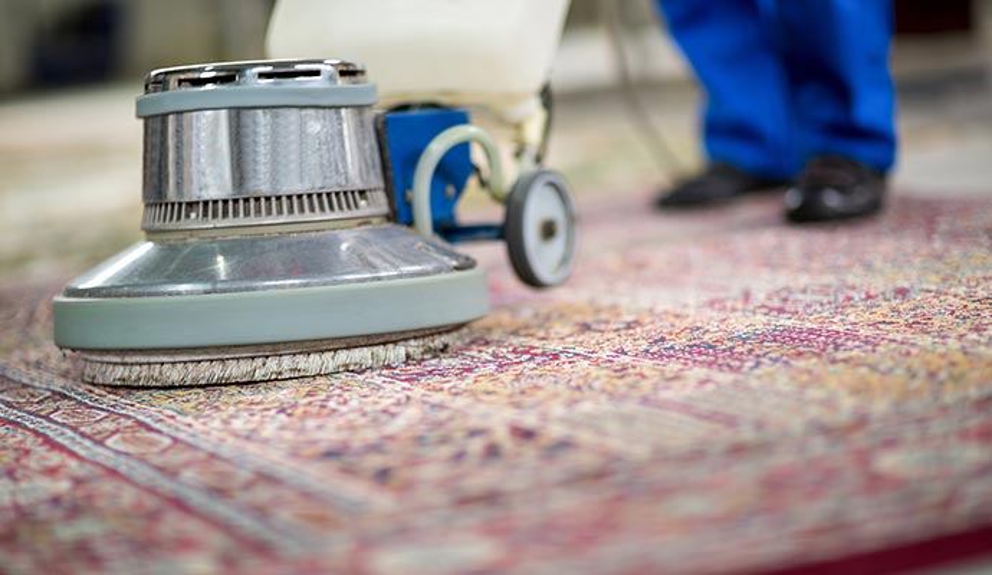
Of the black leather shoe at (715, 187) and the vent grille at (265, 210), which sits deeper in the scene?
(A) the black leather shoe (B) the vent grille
(A) the black leather shoe
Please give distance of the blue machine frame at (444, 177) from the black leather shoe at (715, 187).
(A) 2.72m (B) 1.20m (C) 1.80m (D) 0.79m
(B) 1.20m
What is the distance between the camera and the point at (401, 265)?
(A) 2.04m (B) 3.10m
(A) 2.04m
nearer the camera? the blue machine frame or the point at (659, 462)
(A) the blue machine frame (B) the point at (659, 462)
(B) the point at (659, 462)
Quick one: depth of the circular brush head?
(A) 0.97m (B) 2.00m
(B) 2.00m
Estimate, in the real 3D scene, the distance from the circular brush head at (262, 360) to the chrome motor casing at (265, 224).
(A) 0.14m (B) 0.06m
(A) 0.14m
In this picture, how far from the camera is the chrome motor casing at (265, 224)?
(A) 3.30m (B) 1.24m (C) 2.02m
(C) 2.02m
